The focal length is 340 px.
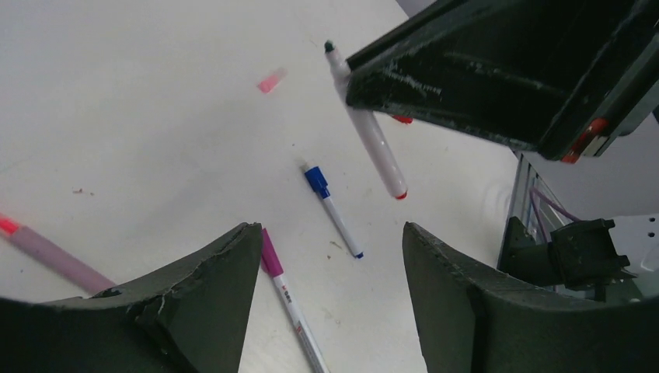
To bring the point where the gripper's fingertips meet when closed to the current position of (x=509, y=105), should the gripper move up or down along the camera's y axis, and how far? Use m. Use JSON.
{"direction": "up", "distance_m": 0.051}

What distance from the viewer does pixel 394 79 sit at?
12.1 cm

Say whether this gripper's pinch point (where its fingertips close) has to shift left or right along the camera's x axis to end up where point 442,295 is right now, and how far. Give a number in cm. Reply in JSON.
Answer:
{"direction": "right", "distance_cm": 3.1}

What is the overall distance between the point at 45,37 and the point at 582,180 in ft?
2.879

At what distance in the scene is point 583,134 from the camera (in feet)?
0.404

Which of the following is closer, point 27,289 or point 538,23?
point 538,23

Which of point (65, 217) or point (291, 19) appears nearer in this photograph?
point (65, 217)

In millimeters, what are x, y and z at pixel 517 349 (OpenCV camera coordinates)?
(31, 27, 56)

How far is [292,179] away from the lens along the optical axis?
0.337 meters

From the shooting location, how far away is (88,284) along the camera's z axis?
0.209 metres

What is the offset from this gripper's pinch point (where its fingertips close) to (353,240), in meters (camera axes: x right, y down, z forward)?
(0.022, 0.034, 0.198)

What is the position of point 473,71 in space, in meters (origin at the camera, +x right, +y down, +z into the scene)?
(0.052, -0.044, 0.124)

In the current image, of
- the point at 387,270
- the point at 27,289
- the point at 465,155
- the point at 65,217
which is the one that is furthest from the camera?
the point at 465,155

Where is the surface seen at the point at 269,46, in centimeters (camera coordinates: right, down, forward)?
(-7.4, -16.4, 38.6)

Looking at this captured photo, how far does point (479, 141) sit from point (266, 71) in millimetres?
423

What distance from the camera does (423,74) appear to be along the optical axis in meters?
0.122

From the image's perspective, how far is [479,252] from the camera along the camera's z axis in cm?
49.1

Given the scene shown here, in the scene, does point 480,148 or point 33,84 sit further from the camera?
point 480,148

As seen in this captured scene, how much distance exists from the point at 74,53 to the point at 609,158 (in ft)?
2.780

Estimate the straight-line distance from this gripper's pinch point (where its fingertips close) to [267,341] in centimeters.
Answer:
16.3

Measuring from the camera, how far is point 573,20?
117mm

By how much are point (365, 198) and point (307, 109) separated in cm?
12.1

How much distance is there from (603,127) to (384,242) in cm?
27.5

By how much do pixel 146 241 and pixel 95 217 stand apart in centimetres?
3.6

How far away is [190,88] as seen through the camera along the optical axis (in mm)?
306

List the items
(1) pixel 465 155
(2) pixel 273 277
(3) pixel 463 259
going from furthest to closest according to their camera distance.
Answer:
(1) pixel 465 155 → (2) pixel 273 277 → (3) pixel 463 259

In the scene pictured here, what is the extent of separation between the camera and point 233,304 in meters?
0.111
